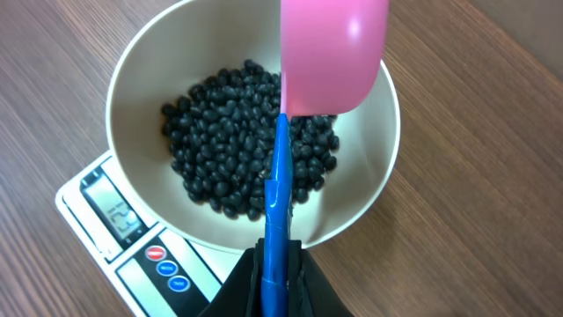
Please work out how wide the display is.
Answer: 19 mm
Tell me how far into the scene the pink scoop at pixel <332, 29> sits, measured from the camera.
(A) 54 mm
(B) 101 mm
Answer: (B) 101 mm
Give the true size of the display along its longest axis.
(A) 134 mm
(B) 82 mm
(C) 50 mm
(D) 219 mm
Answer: (C) 50 mm
